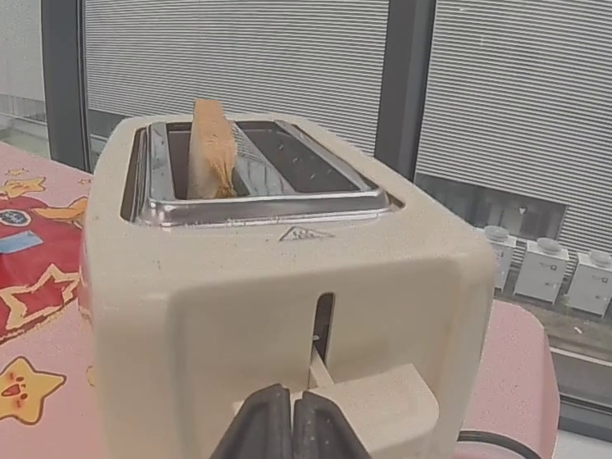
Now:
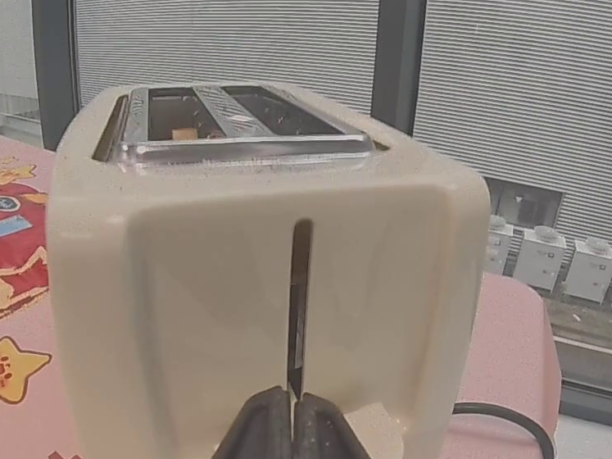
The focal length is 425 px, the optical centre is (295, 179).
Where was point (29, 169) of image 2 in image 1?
[38, 181]
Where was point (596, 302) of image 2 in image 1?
[597, 315]
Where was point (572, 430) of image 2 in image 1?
[571, 446]
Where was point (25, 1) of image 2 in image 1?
[34, 4]
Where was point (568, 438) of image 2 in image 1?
[567, 455]
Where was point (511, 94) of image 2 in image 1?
[517, 107]
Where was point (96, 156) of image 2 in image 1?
[124, 212]
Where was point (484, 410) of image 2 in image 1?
[485, 438]
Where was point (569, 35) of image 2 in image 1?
[576, 50]
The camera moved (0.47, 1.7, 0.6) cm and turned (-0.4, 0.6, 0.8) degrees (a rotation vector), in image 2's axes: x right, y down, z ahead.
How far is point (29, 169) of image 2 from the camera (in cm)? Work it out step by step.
Match in image 1: (38, 181)
Lens distortion: too large to triangulate
Estimated depth ≈ 56.4 cm
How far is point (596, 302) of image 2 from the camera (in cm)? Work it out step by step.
Match in image 1: (597, 315)
Lens distortion: too large to triangulate
Estimated depth ≈ 97.7 cm
